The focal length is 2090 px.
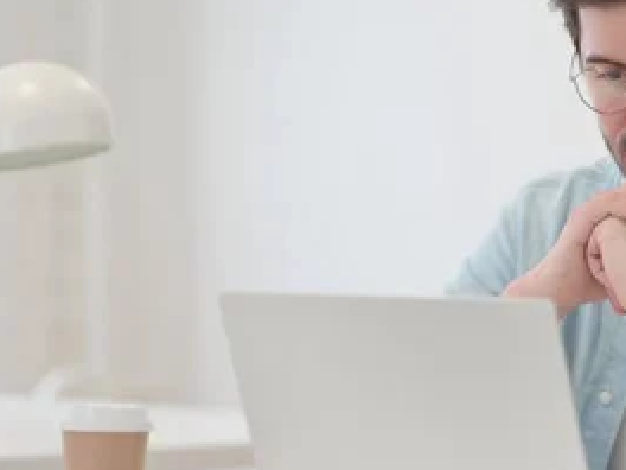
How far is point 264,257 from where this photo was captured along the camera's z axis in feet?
14.7

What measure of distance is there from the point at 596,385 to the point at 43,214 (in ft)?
8.65

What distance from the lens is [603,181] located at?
2057mm

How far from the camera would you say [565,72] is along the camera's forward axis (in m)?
4.10

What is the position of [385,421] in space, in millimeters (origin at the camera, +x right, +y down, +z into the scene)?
(50, 130, 1455)

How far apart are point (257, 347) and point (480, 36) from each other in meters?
2.76

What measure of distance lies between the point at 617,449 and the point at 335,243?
2461mm

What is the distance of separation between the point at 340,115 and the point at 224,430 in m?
1.94

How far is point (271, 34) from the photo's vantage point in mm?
4466

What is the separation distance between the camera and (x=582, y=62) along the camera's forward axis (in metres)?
1.91

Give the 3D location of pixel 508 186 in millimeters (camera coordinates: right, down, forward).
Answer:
(391, -97, 4164)

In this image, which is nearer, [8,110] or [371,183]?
[8,110]

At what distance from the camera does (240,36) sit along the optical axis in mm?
4509

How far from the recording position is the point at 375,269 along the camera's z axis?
4.32 meters

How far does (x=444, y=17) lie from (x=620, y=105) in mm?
2384

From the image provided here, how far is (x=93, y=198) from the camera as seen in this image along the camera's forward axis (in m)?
4.52

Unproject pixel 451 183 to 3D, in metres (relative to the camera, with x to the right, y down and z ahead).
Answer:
(0.28, -0.10, 4.24)

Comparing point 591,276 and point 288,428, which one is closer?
point 288,428

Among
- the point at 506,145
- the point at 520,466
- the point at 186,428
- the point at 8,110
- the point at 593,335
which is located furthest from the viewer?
the point at 506,145

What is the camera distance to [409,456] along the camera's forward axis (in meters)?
1.46

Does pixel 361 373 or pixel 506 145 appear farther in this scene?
pixel 506 145

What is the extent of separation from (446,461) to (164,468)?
2.69 ft

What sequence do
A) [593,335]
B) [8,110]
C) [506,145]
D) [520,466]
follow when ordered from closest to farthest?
1. [520,466]
2. [8,110]
3. [593,335]
4. [506,145]
